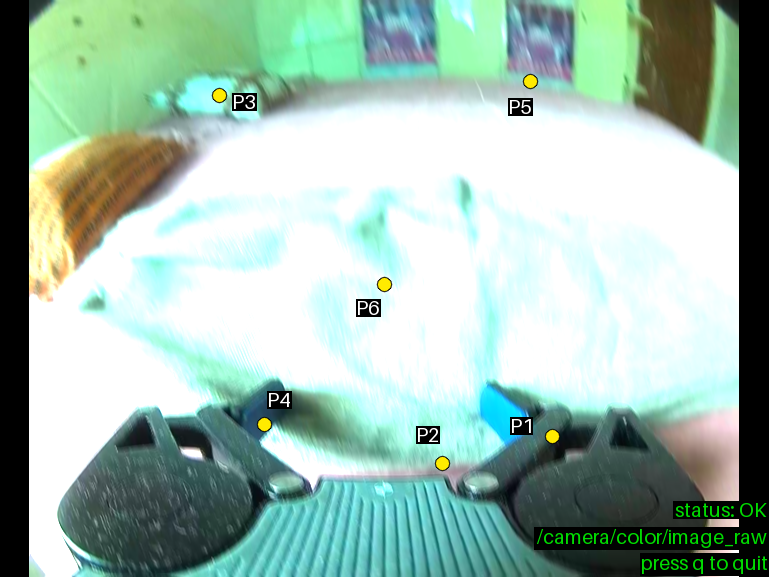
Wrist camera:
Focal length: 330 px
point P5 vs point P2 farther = point P5
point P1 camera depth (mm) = 79
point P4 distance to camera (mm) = 117
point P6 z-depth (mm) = 213
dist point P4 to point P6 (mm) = 122
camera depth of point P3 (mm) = 667
